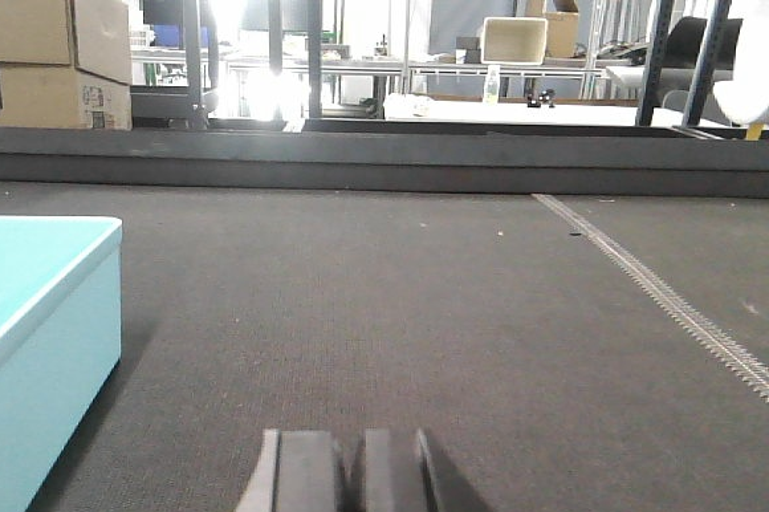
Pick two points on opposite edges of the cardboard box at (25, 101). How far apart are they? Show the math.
Actual size ≈ 8.4 cm
Edges: (25, 127), (27, 66)
Apparent size = √((27 − 25)² + (127 − 66)²) = 61 px
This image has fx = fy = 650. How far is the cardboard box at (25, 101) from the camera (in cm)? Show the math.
Depth = focal length × actual size ÷ apparent size = 650 × 8.4 ÷ 61 = 89.5 cm
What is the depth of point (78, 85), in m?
0.947
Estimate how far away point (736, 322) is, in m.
0.558
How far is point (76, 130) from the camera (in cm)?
92.4
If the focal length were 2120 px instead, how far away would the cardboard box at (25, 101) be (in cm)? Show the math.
Depth = focal length × actual size ÷ apparent size = 2120 × 8.4 ÷ 61 = 291.9 cm
